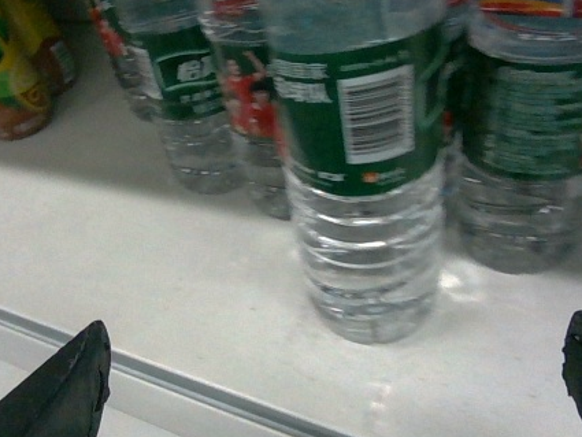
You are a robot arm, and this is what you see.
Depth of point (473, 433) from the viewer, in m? 0.223
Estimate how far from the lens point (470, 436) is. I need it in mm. 222
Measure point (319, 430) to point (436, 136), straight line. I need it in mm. 134
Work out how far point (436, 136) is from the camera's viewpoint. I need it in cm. 19.0
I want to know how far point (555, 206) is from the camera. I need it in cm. 24.6
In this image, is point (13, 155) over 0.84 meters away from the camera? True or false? false
